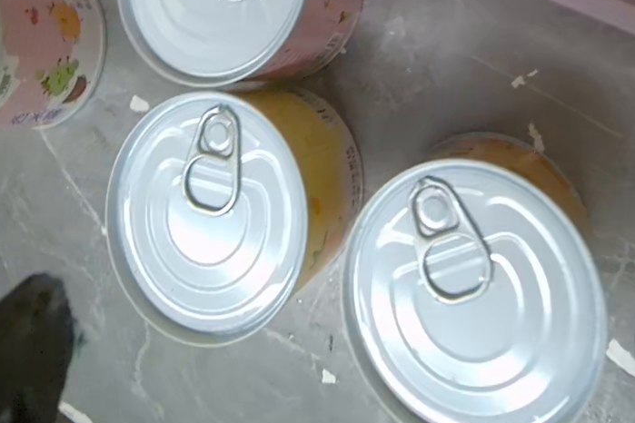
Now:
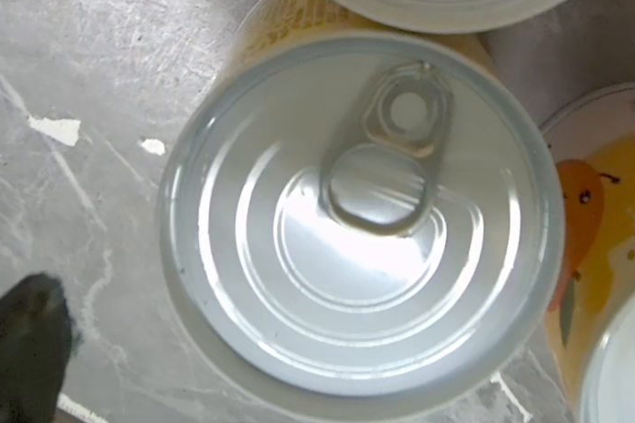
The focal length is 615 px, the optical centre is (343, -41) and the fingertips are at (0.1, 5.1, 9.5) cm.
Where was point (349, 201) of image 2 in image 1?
[200, 195]
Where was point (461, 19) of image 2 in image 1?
[234, 76]
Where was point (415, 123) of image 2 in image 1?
[221, 141]
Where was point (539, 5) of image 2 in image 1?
[271, 60]
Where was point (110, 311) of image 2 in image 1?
[152, 373]
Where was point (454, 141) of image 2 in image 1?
[243, 147]
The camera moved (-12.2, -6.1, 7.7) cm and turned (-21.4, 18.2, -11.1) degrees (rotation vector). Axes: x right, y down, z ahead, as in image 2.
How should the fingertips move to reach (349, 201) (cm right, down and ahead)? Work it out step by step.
Same point in image 1: (200, 195)
Lens distortion: small
With the camera's turn undone = (200, 195) rotated by (21.4, -18.2, 11.1) degrees = (-39, -84)
Parallax in x = -39 − 349 = -388 px
Pixels from centre = -39 − 343 = -382 px
Depth = (focal length × move right − pixels from centre × move ahead) ÷ parallax = (615 × (-12.2) − (-382) × 7.7) ÷ (-388) = (-7503 − (-2941.4)) ÷ (-388) = -4561.6 ÷ (-388) = 11.8 cm
Right of the camera ≈ 0.1 cm
Down from the camera ≈ 4.3 cm
Offset = (right, down, depth) − fingertips = (0.1, 4.3, 11.8) − (0.1, 5.1, 9.5) = (0.0, -0.8, 2.3) cm
Between the fingers? no
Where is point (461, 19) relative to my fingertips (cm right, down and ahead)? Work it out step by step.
Same point in image 1: (234, 76)
Lens distortion: small
With the camera's turn undone = (234, 76) rotated by (21.4, -18.2, 11.1) degrees = (10, -205)
Parallax in x = 10 − 461 = -451 px
Pixels from centre = 10 − 343 = -333 px
Depth = (focal length × move right − pixels from centre × move ahead) ÷ parallax = (615 × (-12.2) − (-333) × 7.7) ÷ (-451) = (-7503 − (-2564.1)) ÷ (-451) = -4938.9 ÷ (-451) = 11.0 cm
Right of the camera = (x − centre x) × depth ÷ focal length = (461 − 343) × 11.0 ÷ 615 = 2.1 cm
Down from the camera = (y − centre y) × depth ÷ focal length = (19 − (-41)) × 11.0 ÷ 615 = 1.1 cm
Offset = (right, down, depth) − fingertips = (2.1, 1.1, 11.0) − (0.1, 5.1, 9.5) = (2.0, -4.0, 1.5) cm
Between the fingers? no
